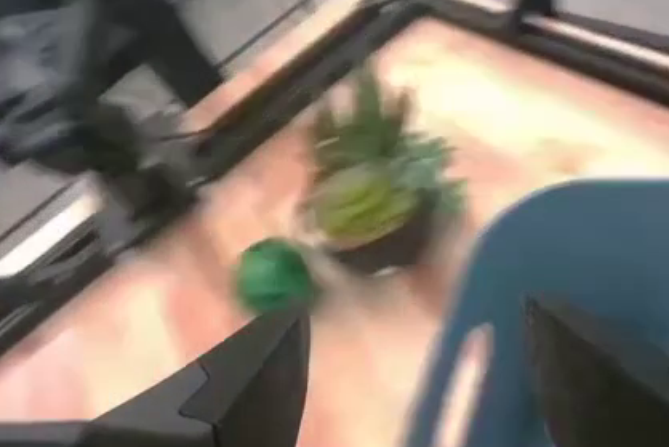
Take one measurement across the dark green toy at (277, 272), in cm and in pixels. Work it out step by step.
True size ≈ 5.1 cm
Edges: (235, 282), (306, 267)
Size in pixels = √((306 - 235)² + (282 - 267)²) = 73 px
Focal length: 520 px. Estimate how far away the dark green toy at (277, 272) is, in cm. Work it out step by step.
Depth = focal length · true size / size in pixels = 520 · 5.1 / 73 = 36.3 cm
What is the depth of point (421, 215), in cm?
34.6
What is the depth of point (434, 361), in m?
0.20
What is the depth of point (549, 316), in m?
0.09
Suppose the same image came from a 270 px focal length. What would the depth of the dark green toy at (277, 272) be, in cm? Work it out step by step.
Depth = focal length · true size / size in pixels = 270 · 5.1 / 73 = 18.9 cm
